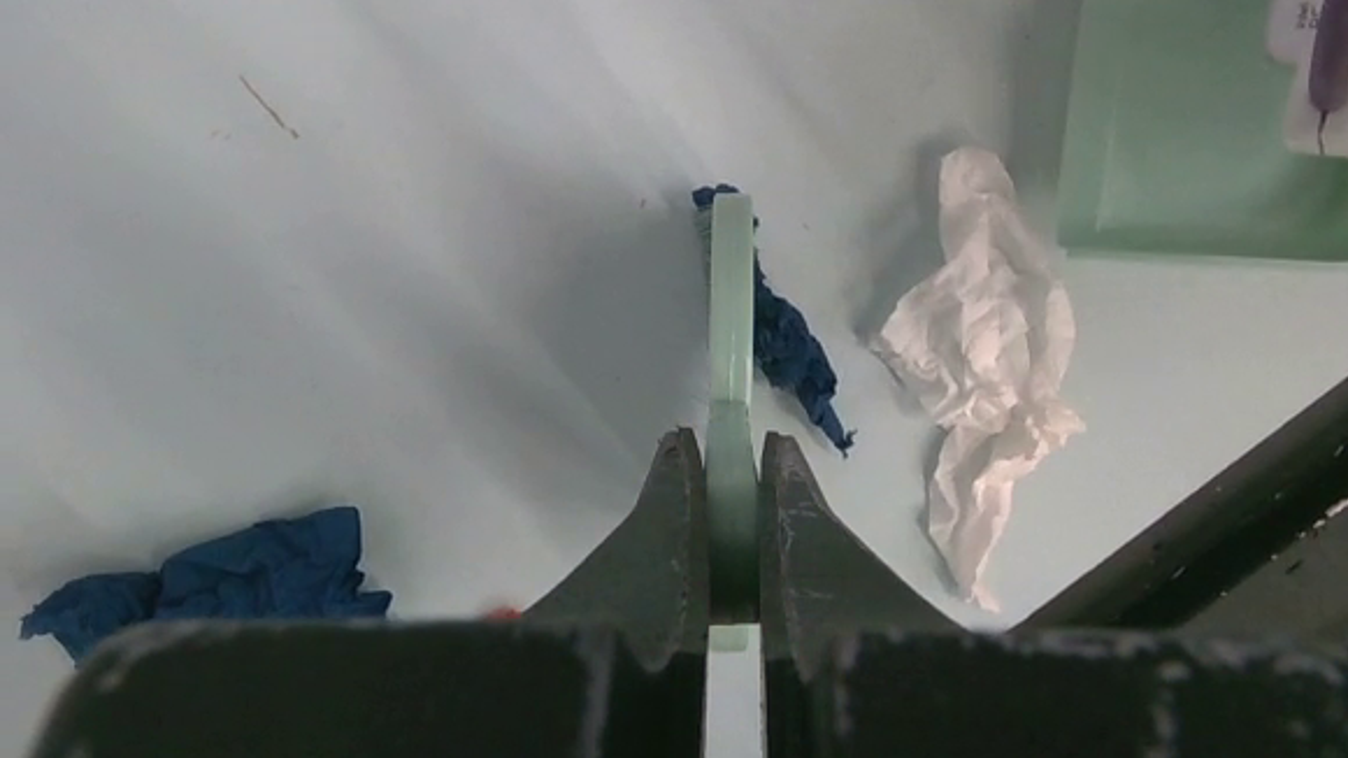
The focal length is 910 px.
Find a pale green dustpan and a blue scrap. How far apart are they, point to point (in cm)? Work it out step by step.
Pale green dustpan: at (1179, 168), depth ≈ 31.4 cm
Blue scrap: at (287, 566), depth ≈ 31.1 cm
Offset in the image plane ≈ 33.8 cm
Depth offset = 31.4 - 31.1 = 0.3 cm
Total distance = sqrt(offset in the image plane^2 + depth offset^2) = sqrt(33.8^2 + 0.3^2) = 33.8 cm
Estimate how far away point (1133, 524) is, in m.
0.35
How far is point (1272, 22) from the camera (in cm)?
21.7
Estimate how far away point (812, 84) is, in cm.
30.6
